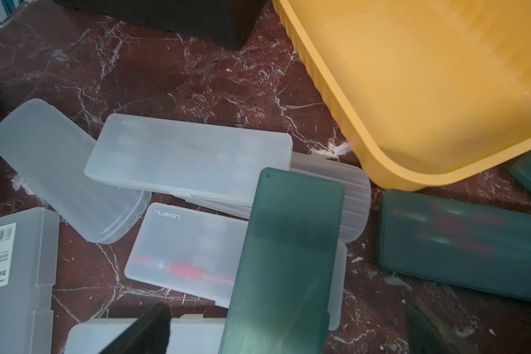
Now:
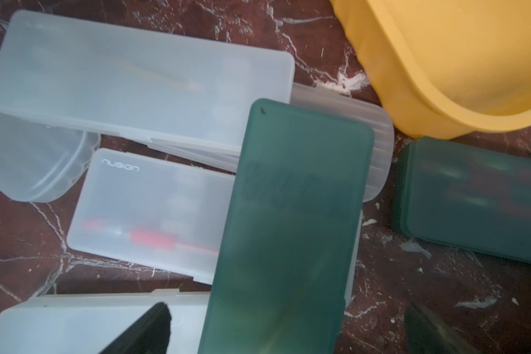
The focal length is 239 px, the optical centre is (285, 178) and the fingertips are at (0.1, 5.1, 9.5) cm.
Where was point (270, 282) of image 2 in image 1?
[272, 301]
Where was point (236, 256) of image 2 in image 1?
[248, 282]
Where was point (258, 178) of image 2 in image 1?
[265, 221]
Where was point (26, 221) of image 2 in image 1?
[92, 259]
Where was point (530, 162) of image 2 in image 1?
[484, 208]
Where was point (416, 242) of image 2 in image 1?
[398, 276]
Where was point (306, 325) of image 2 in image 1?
[299, 335]
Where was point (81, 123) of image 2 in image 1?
[143, 185]
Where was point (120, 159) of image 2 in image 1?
[167, 210]
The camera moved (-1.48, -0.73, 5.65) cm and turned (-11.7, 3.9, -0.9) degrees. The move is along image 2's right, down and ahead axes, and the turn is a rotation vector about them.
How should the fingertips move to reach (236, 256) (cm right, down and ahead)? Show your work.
Same point in image 1: (248, 282)
Lens distortion: small, but non-square pixels can throw off triangulation
Depth by eye ≈ 12.6 cm
Right of the camera ≈ -2.6 cm
Down from the camera ≈ 3.9 cm
Offset = (right, down, depth) − fingertips = (-2.6, 3.9, 12.6) − (0.1, 5.1, 9.5) = (-2.7, -1.2, 3.1) cm
Between the fingers? no
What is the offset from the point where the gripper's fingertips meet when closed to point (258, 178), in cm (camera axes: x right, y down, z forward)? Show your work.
Same point in image 1: (265, 221)
Lens distortion: small, but non-square pixels can throw off triangulation
Depth by eye ≈ 12.8 cm
Right of the camera = (x − centre x) × depth ÷ focal length = (258 − 285) × 12.8 ÷ 239 = -1.4 cm
Down from the camera = (y − centre y) × depth ÷ focal length = (178 − 178) × 12.8 ÷ 239 = 0.0 cm
Offset = (right, down, depth) − fingertips = (-1.4, 0.0, 12.8) − (0.1, 5.1, 9.5) = (-1.5, -5.1, 3.3) cm
Between the fingers? no
